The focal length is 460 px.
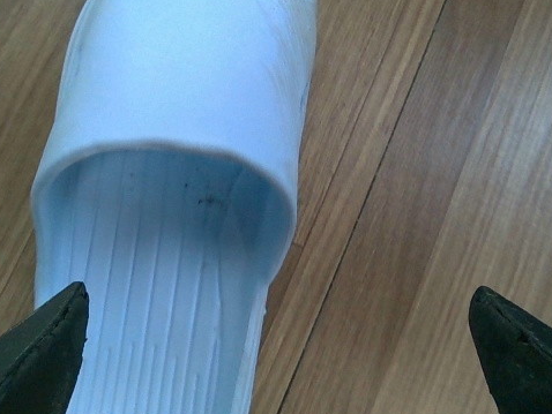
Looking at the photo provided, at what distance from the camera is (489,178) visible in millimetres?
216

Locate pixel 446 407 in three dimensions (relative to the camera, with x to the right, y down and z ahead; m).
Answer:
(0.072, 0.085, 0.201)

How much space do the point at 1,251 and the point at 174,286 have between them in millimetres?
71

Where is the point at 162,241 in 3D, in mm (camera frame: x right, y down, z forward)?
(-44, 13, 174)

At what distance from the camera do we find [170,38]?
5.66 inches

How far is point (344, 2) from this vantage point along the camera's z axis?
0.695 ft

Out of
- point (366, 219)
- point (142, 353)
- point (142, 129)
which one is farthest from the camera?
point (366, 219)

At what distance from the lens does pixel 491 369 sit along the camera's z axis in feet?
0.315

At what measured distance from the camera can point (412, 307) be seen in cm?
20.3

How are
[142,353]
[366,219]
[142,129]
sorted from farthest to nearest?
[366,219], [142,353], [142,129]

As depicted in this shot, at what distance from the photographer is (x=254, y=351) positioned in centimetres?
17.2

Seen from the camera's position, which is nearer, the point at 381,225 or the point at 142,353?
the point at 142,353

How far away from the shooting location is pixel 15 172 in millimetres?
178

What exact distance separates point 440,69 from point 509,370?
162mm

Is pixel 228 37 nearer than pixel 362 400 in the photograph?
Yes

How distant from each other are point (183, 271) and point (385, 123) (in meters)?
0.110

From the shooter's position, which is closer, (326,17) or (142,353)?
(142,353)

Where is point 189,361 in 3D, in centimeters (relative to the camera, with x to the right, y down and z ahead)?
(-3.2, 5.7, 16.8)

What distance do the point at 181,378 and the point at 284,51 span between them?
0.122 metres

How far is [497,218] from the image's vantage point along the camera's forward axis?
0.215 m

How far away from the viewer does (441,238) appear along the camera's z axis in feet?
0.685
